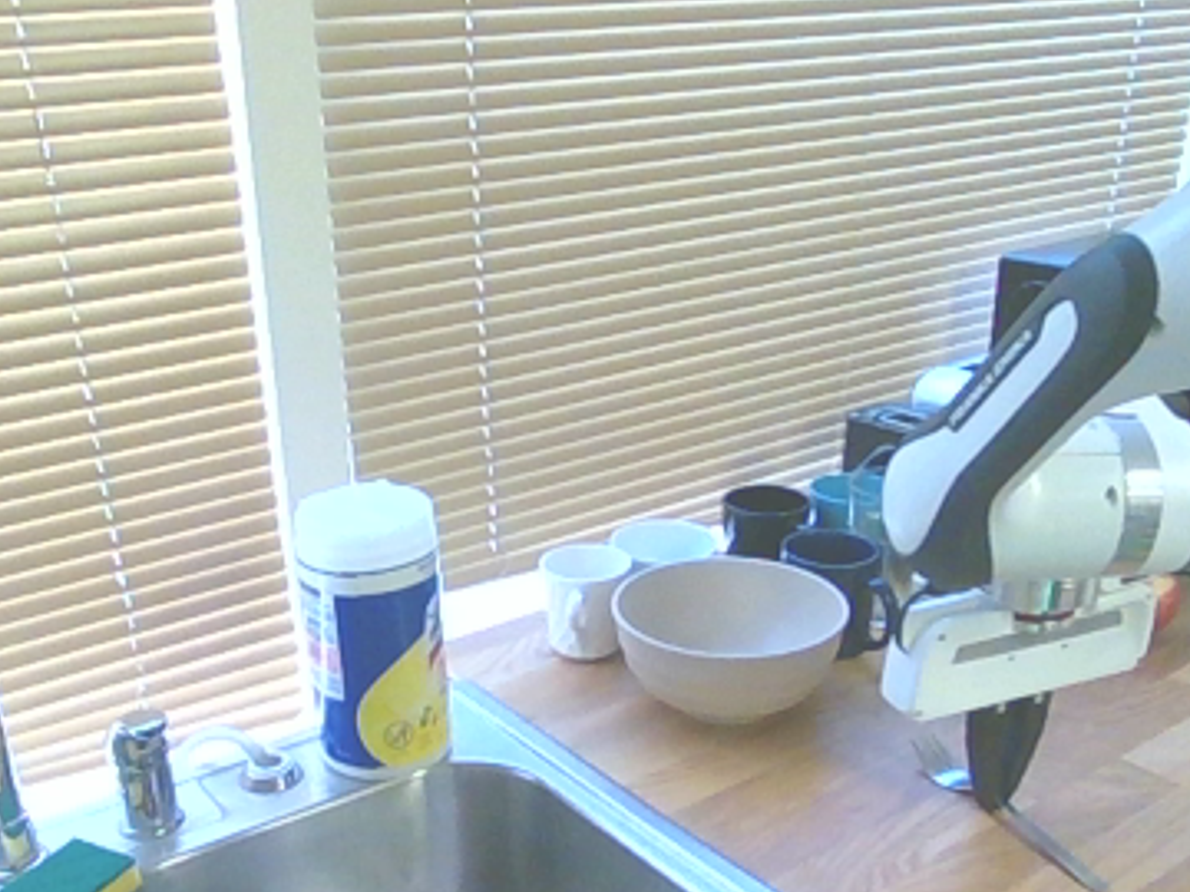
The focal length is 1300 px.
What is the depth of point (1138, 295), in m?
0.56
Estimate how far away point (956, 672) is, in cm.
85.4
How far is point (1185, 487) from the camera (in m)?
0.70
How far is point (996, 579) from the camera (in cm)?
73.4
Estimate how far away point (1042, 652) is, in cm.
87.3
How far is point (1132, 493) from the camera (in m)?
0.70
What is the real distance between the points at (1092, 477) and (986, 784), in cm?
29.4
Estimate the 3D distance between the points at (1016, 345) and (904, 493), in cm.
12.0
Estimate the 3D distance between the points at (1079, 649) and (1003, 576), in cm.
20.0
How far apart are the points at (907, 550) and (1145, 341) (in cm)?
19.6
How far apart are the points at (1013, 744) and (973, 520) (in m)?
0.29
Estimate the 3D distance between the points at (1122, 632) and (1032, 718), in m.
0.08
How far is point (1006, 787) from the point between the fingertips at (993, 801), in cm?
1.4
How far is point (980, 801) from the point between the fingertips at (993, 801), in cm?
1.6
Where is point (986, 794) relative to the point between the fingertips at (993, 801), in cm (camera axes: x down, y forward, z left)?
-0.8, -2.0, 1.3
